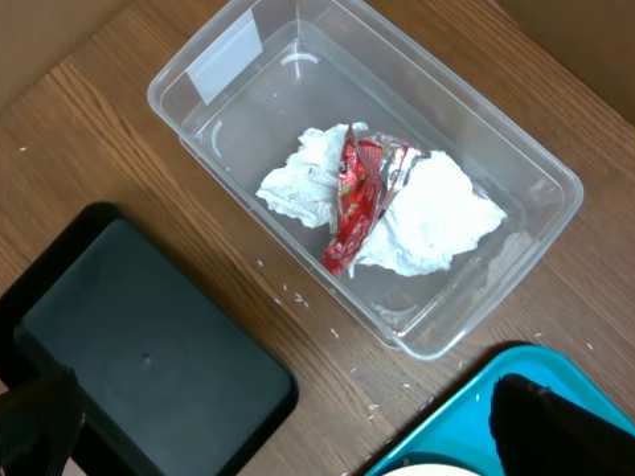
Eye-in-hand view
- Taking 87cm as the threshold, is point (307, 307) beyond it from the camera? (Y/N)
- N
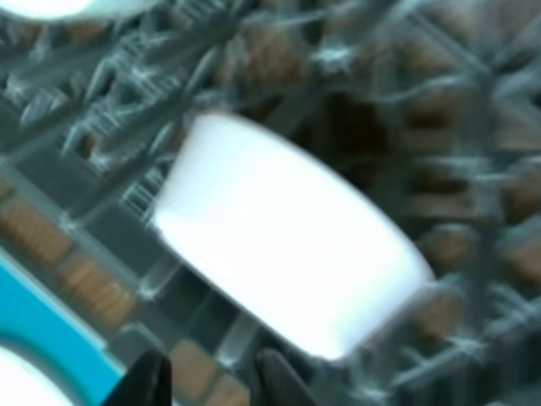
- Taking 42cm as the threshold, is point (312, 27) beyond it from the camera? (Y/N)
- N
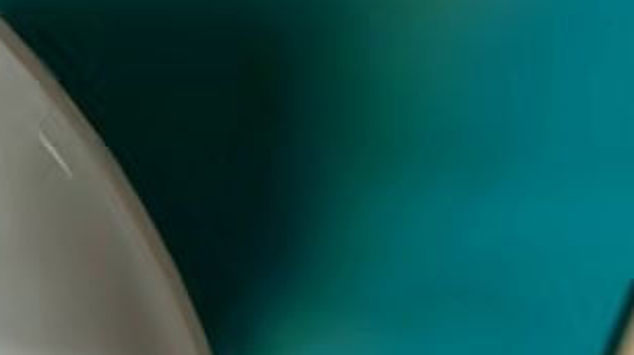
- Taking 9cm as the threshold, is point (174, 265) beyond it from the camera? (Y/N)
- Y
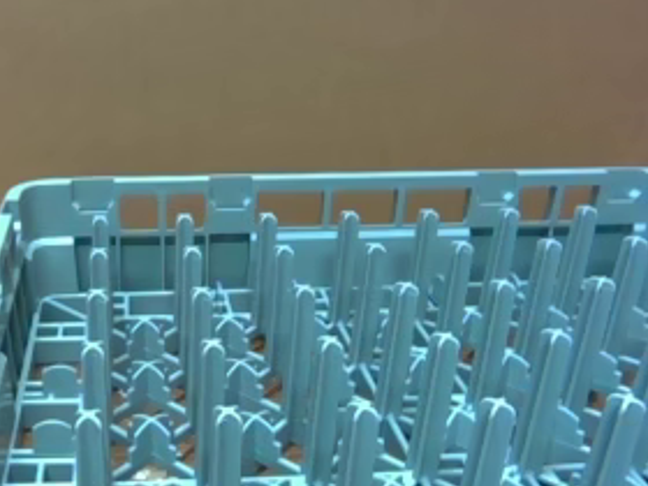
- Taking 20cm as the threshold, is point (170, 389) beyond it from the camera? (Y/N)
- Y
